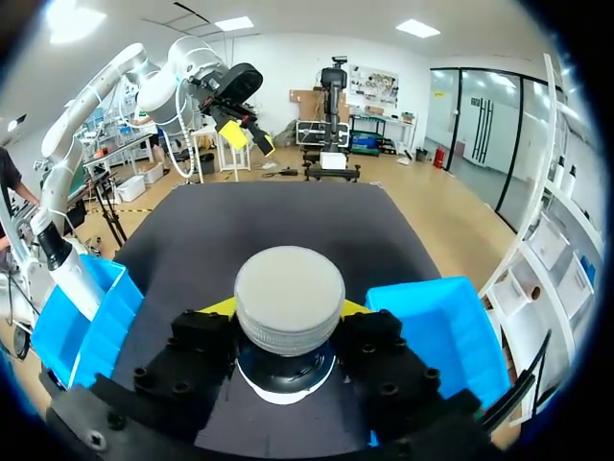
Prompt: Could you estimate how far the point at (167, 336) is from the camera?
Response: Roughly 21.3 cm

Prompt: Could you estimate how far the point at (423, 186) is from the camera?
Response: Roughly 256.5 cm

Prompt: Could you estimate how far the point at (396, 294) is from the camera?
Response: Roughly 21.0 cm

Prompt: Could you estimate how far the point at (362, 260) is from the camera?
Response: Roughly 34.8 cm

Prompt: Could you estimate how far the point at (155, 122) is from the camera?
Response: Roughly 36.0 cm

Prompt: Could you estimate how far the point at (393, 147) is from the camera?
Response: Roughly 383.6 cm

